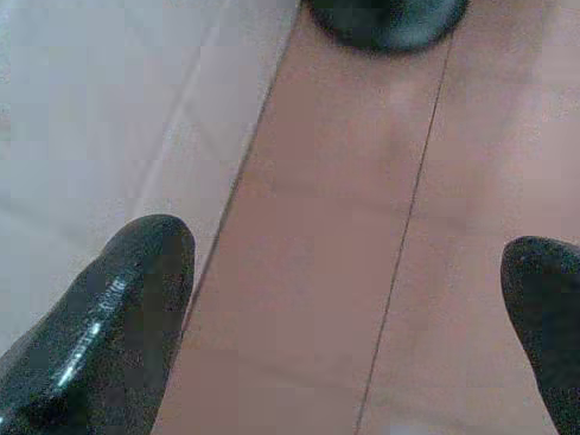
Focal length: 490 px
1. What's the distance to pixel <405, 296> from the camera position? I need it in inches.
Roughly 28.9in.
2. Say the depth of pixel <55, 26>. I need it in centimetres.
About 34.0cm from the camera.
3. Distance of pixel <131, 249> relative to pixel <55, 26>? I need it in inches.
About 12.7in.
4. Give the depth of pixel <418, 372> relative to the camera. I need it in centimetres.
The camera is 69.7cm from pixel <418, 372>.
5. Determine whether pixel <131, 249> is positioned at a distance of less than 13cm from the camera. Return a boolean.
True
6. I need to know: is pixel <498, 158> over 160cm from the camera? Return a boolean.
False
